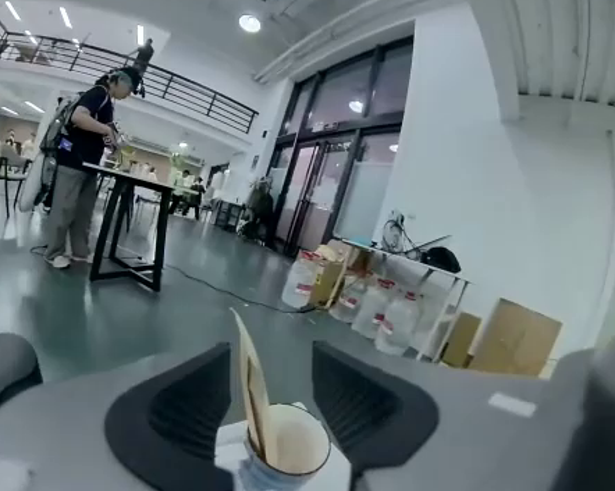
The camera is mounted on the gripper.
From this vantage point, how far off is the spot at x=379, y=353 (meters)?

about 1.53 metres

Compute the depth of the spot at x=466, y=153 in camera coordinates. Report lengths in meters.

about 1.86 metres

How far does the camera sit from the spot at x=458, y=328 (meters)?

about 1.68 metres

Where along the depth axis is the spot at x=118, y=227, counting from the camera (meters)?

about 1.29 metres

How much distance separates the camera from the spot at x=270, y=280 (meters)?

about 2.45 metres

